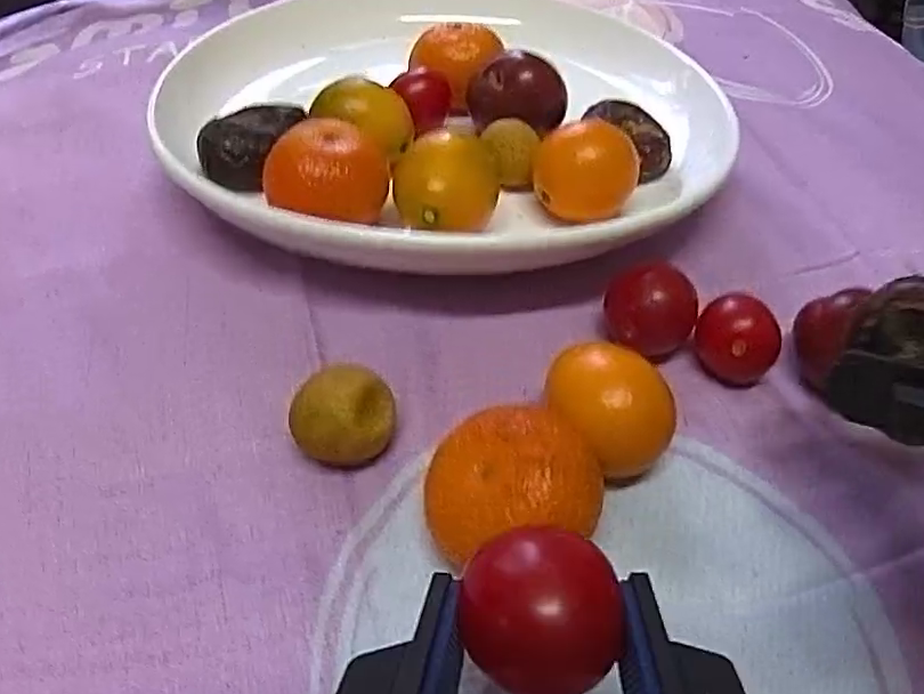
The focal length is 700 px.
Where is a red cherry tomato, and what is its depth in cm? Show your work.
Pixel: (540, 612)
Opposite edges: (459, 615), (624, 615)
Span in the image = 624 − 459 = 165 px
Actual span ≈ 2.6 cm
Depth = focal length × actual span ÷ span in the image = 700 × 2.6 ÷ 165 = 11.0 cm
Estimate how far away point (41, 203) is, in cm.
23.7
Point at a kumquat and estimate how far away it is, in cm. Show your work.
Pixel: (610, 410)
Opposite edges: (567, 347), (659, 458)
Span in the image = √((659 − 567)² + (458 − 347)²) = 144 px
Actual span ≈ 3.9 cm
Depth = focal length × actual span ÷ span in the image = 700 × 3.9 ÷ 144 = 19.0 cm
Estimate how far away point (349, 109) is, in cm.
23.5
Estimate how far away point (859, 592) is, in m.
0.19
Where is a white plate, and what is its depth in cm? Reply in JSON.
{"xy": [663, 71], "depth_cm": 32.4}
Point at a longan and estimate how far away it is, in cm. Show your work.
Pixel: (342, 414)
Opposite edges: (288, 416), (398, 416)
Span in the image = 398 − 288 = 110 px
Actual span ≈ 3.0 cm
Depth = focal length × actual span ÷ span in the image = 700 × 3.0 ÷ 110 = 19.1 cm
